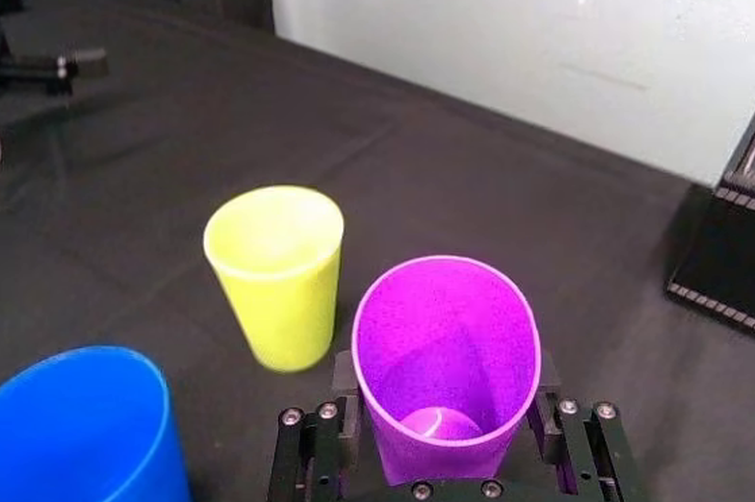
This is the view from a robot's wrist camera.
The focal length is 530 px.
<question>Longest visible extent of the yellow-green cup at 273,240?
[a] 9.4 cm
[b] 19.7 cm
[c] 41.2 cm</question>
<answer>a</answer>
